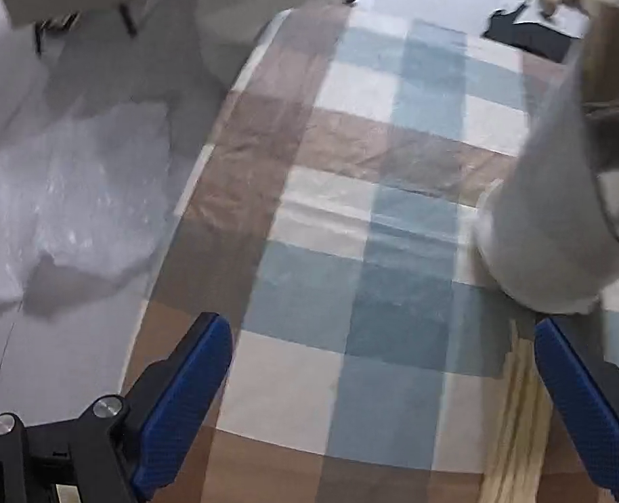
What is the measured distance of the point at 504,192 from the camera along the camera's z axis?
235 millimetres

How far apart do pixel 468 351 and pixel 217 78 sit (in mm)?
667

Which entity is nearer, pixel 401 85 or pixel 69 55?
pixel 401 85

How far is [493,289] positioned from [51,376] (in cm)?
62.9

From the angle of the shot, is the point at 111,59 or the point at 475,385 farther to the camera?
the point at 111,59

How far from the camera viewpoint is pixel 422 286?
26.6 cm

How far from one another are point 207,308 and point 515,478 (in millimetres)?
219

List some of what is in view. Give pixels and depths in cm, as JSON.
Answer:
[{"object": "chopsticks", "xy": [508, 480], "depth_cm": 20.9}, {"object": "holder", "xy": [559, 196], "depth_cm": 17.7}, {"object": "round stool", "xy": [254, 20], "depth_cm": 62.7}]

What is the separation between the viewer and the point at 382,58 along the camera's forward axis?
35.9cm

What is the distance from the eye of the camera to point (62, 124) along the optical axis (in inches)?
28.70

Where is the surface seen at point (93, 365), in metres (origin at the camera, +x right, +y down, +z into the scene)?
(-0.331, 0.175, 0.558)

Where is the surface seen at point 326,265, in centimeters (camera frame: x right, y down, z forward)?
(1.1, 0.9, 27.1)

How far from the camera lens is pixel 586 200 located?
0.160m

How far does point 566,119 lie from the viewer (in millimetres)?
155

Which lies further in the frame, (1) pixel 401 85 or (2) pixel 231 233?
(1) pixel 401 85

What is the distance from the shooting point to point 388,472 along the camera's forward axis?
0.216 m

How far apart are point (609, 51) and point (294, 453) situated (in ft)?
0.903

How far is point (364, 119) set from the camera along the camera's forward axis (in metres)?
0.325
